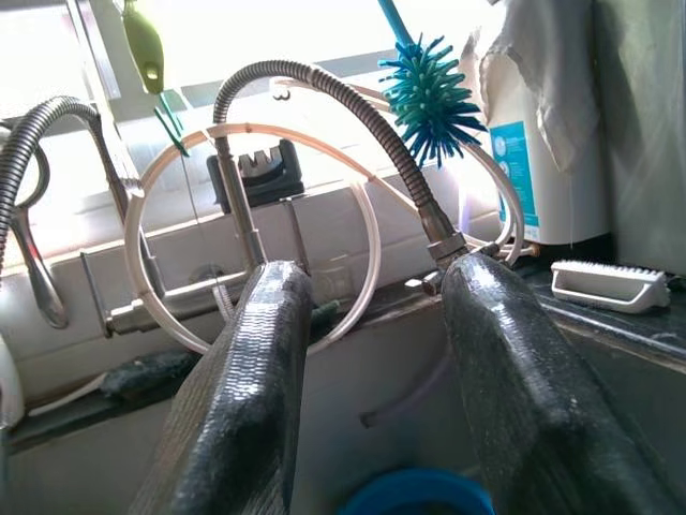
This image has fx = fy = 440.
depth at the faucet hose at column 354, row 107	29.0cm
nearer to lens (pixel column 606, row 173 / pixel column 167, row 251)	Pixel column 606, row 173
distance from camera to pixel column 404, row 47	29.9cm
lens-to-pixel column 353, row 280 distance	44.7cm
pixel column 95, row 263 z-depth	38.7cm
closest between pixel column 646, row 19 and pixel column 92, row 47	Pixel column 646, row 19
